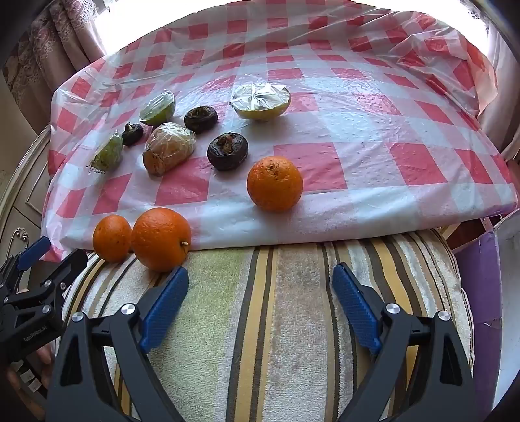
So how far away from us is the orange at (275, 182) in this picture? Use cm. Number only. 12.1
From where this photo was taken, how far away is the striped cushion? Use cm. Number only. 7.9
I'm curious how wide the orange at (275, 182) is. Use cm. Number only. 3.6
